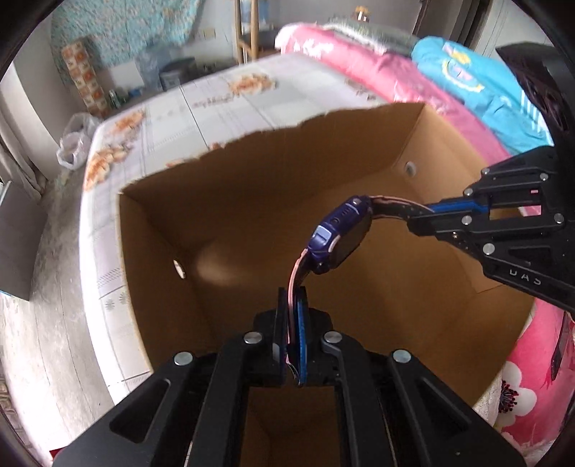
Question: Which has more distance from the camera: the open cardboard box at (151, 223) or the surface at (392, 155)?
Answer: the surface at (392, 155)

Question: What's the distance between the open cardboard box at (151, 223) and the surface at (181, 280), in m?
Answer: 0.055 meters

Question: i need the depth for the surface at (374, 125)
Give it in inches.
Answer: 7.2 inches

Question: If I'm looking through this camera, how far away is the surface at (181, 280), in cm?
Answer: 17.2 centimeters

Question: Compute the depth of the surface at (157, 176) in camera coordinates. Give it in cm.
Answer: 12.1 centimeters

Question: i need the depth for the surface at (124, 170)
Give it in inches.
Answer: 10.2 inches

